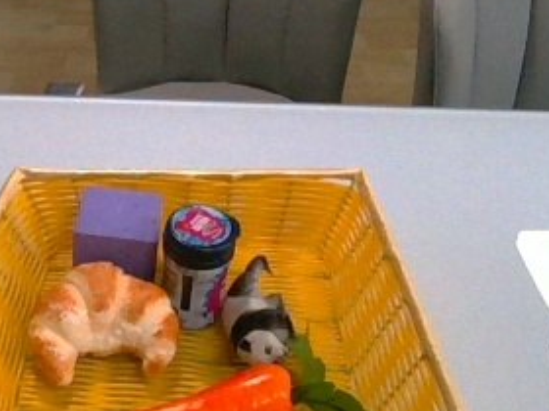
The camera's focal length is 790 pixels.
Range to pixel 259,130 (centimeters)? Just the number. 80.8
Range to pixel 299,85 (centimeters)? Just the number. 131.6
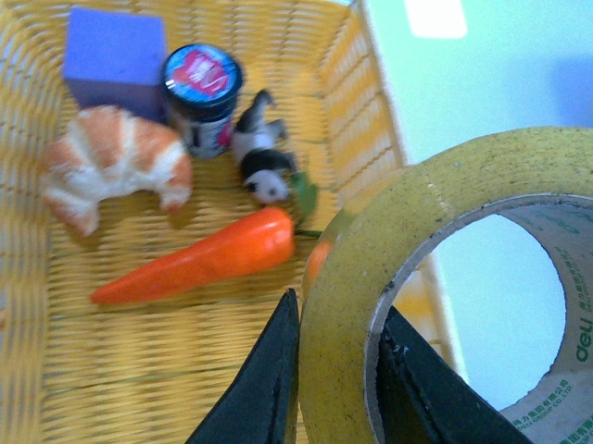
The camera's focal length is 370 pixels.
Range to pixel 575,201 (centimeters)? Just the number. 8.0
Range to pixel 546,209 (centimeters)? Just the number. 9.0
